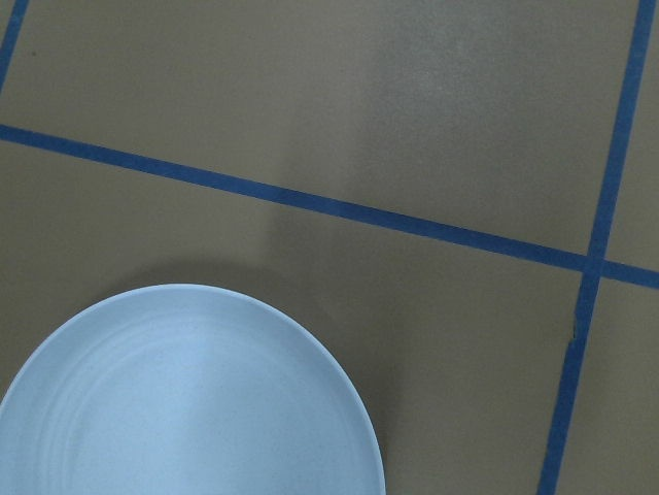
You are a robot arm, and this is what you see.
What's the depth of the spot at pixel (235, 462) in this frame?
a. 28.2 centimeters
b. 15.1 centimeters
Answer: a
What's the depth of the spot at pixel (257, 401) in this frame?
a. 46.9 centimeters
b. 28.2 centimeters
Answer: b
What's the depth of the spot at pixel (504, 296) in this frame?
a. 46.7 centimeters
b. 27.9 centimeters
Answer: b
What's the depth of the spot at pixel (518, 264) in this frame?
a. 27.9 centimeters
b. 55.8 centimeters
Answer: a
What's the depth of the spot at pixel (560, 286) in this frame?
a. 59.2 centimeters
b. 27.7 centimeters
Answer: b
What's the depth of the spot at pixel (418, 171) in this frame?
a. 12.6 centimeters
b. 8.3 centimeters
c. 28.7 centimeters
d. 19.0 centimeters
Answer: c
